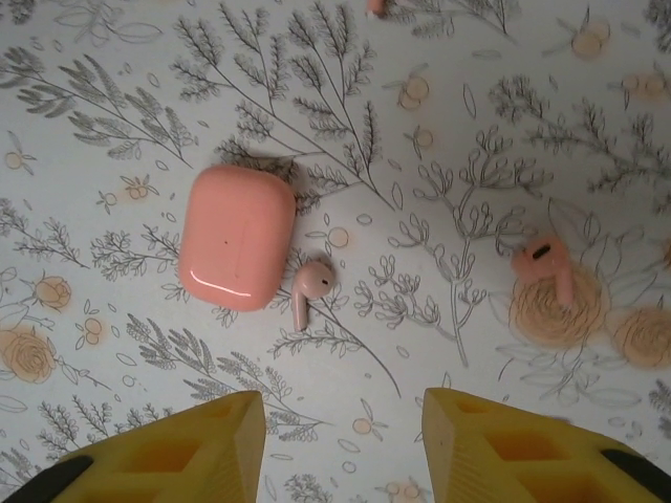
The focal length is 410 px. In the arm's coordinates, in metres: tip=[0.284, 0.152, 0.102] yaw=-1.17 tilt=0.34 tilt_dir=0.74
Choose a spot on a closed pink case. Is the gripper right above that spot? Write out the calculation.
Closed pink case: at (236, 236)
Spot straight below the gripper: (365, 307)
Gap right in the picture: about -0.050 m
Gap up in the picture: about 0.034 m
Picture right, in the arm's axes = (cos(yaw), sin(yaw)) = (cos(-1.17), sin(-1.17)) = (0.390, -0.921)
Picture up, in the arm's axes = (-sin(yaw), cos(yaw)) = (0.921, 0.390)
Move = gap right * picture right + gap up * picture up = -0.050 * (0.390, -0.921) + 0.034 * (0.921, 0.390) = (0.012, 0.059) m
Target = tip + move = (0.284, 0.152) + (0.012, 0.059) = (0.296, 0.211) m
Length of the move = sqrt(0.012^2 + 0.059^2) = 0.060 m
Lined up (within 0.02 m)? 0.060 >= 0.02, so no
